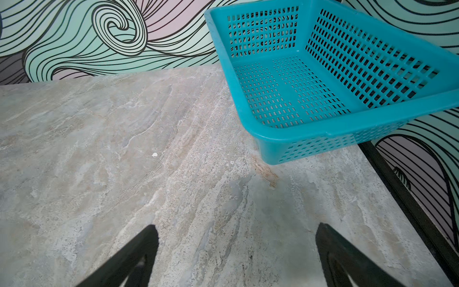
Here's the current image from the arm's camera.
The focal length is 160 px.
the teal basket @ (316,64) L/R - Right.
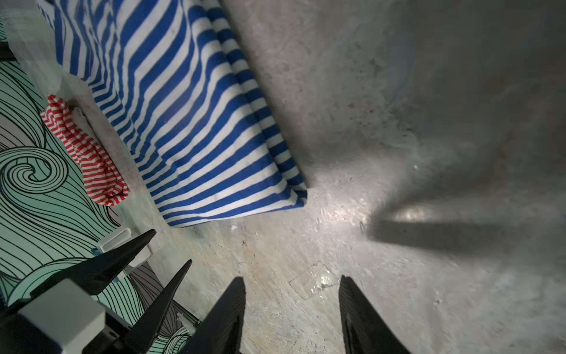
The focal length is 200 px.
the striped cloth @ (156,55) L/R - Left.
